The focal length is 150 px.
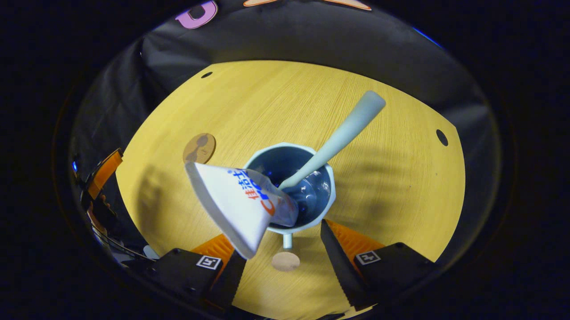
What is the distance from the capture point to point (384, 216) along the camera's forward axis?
149mm

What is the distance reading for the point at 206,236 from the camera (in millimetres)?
170

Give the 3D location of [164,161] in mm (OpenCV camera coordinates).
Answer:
(-273, -9, 240)

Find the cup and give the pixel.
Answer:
[291, 195]

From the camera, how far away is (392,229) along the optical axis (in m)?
0.138

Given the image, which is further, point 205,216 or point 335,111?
point 335,111

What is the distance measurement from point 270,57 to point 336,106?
37.2 cm

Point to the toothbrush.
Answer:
(338, 135)

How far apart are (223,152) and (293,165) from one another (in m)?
0.145

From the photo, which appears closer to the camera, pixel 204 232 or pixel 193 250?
pixel 193 250

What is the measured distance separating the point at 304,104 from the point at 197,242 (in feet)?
1.106

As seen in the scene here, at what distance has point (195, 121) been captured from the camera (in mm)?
275

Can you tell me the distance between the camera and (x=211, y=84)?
346mm

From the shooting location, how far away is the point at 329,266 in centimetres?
13.3

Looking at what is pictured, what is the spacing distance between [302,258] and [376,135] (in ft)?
0.791

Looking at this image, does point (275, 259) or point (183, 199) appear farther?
point (183, 199)

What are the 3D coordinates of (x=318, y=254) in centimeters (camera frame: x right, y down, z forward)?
(4.3, 13.0, 14.4)

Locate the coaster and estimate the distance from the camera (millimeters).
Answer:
(199, 147), 237 millimeters

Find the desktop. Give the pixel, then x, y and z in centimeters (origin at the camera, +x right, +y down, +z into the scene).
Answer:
(275, 110), at (-1.6, -11.4, 25.0)

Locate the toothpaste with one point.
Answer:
(238,204)

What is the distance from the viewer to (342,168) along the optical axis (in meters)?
0.188

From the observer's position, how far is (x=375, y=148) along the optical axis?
192 millimetres
